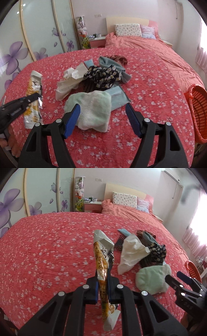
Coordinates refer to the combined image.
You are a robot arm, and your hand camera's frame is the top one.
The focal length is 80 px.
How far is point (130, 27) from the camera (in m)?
1.48
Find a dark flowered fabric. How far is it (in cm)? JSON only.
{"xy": [103, 75], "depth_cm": 16.1}
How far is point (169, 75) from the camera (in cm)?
21.6
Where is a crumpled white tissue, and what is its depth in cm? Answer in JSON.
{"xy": [69, 80], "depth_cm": 17.3}
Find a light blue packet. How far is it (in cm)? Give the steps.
Position in the image: (116, 95)
Endpoints: (112, 87), (121, 106)
Span in the image = sqrt((121 - 112)^2 + (106 - 87)^2) = 21 px
Physical span: about 4.7 cm
Distance from the camera = focal length * physical span / span in the image = 80 * 4.7 / 21 = 17.9 cm
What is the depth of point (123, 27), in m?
1.51
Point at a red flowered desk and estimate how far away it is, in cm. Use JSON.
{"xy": [149, 103], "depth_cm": 16.0}
